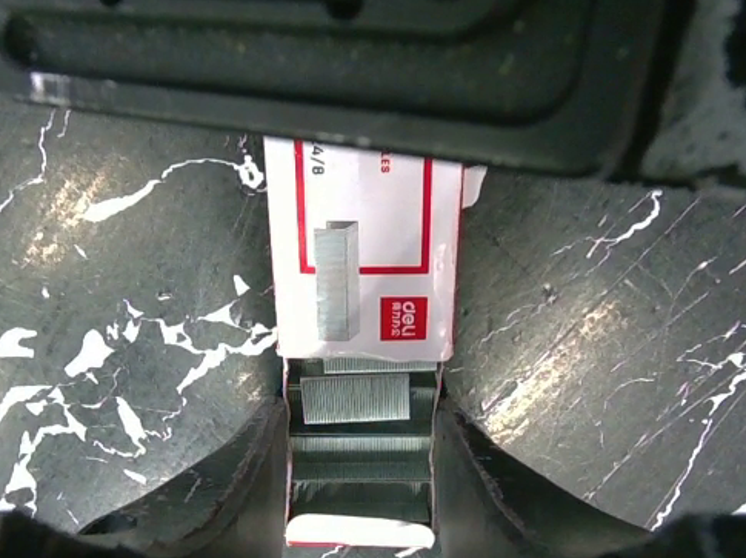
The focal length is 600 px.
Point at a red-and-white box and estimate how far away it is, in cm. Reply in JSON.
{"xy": [363, 220], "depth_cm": 12.0}
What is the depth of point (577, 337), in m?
0.145
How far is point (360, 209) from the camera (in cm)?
11.9
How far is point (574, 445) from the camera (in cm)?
15.6
